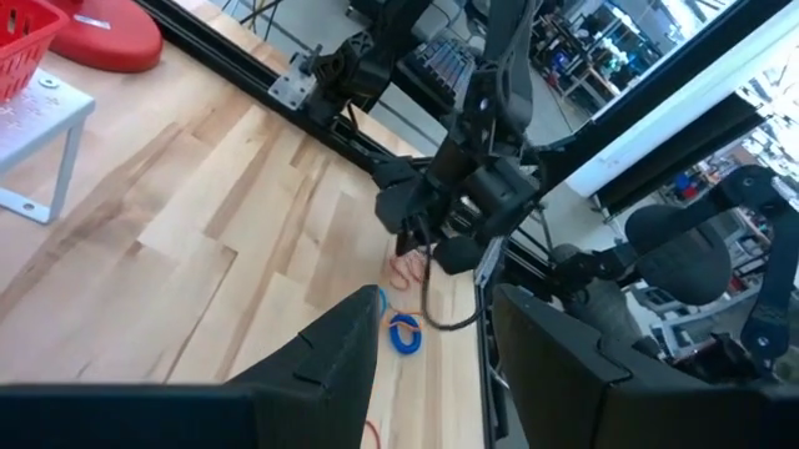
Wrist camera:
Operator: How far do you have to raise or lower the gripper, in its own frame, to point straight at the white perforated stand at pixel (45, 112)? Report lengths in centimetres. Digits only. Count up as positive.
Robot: 4
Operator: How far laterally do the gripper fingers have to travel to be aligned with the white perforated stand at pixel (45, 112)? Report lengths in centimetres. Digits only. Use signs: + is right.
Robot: -24
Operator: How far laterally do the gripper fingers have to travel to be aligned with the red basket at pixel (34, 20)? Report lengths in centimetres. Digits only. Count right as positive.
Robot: -22
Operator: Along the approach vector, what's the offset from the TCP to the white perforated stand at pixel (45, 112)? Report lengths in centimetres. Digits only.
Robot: 17
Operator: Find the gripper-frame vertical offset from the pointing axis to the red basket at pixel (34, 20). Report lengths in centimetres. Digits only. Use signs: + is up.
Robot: 9
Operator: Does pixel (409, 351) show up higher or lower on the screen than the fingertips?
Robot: lower
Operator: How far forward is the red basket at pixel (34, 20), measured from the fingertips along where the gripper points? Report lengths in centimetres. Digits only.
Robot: 16
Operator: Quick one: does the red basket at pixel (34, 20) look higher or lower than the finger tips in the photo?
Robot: higher
